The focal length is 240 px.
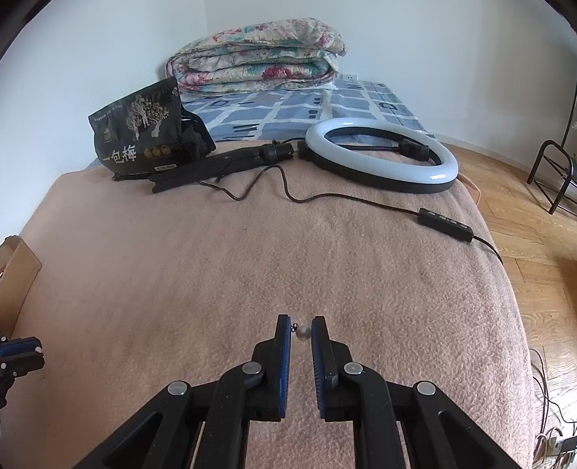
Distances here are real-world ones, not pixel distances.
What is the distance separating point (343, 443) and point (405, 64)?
1518 millimetres

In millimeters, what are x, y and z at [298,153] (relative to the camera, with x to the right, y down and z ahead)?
(14, -121, 343)

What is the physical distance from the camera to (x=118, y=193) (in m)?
0.338

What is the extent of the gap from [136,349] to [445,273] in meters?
0.276

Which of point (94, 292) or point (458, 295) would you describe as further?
point (94, 292)

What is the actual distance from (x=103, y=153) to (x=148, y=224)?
23.3 centimetres

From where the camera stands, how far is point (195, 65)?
0.769m

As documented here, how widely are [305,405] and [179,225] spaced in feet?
0.735

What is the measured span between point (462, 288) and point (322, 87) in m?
0.920

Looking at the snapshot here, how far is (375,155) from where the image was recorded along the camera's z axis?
1.119 ft

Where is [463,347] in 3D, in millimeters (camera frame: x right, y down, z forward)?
(134, 83, 132)

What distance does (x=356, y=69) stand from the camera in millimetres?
1075

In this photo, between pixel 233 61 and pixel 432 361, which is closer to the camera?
pixel 432 361

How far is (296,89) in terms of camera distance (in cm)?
81.6

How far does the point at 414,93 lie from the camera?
1.072m

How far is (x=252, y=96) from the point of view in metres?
0.760

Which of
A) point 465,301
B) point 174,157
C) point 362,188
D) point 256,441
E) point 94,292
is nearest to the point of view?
point 256,441

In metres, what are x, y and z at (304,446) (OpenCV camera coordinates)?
(0.008, 0.125, 0.102)

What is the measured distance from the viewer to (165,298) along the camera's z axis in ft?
0.610

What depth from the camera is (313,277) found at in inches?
7.60

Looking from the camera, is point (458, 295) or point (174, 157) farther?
point (174, 157)

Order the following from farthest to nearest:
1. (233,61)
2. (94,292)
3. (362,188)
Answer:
(233,61) > (362,188) > (94,292)

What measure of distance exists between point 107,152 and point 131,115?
0.104 m
